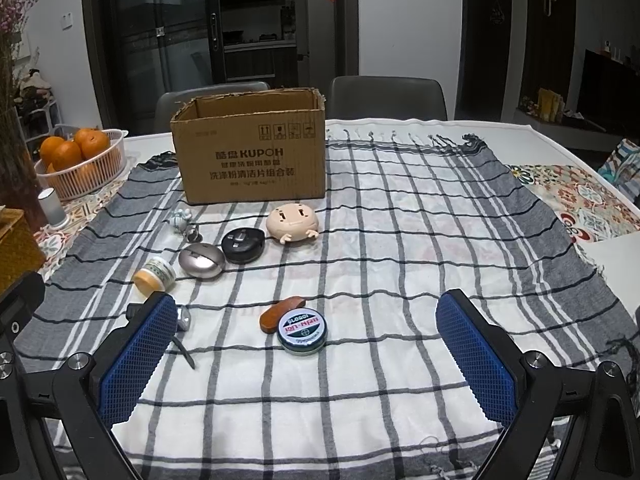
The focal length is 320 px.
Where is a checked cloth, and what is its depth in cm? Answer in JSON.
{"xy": [376, 423], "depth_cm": 21.3}
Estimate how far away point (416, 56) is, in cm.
149.9
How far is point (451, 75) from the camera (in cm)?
154.8
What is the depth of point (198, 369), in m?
0.261
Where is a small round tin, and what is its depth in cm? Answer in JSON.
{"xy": [302, 329], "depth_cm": 28.5}
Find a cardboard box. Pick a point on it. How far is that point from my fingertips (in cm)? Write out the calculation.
Where the fingertips would meet: pixel (308, 289), depth ≈ 12.9 cm
Cardboard box: pixel (242, 147), depth ≈ 45.6 cm
Ahead = object depth - fingertip depth = 45.6 - 12.9 = 32.7 cm
Right of the fingertips ≈ -9.4 cm
Down from the fingertips ≈ -11.9 cm
Straight-line distance = √(ahead² + right² + down²) = √(32.7² + (-9.4)² + (-11.9)²) = 36.0 cm
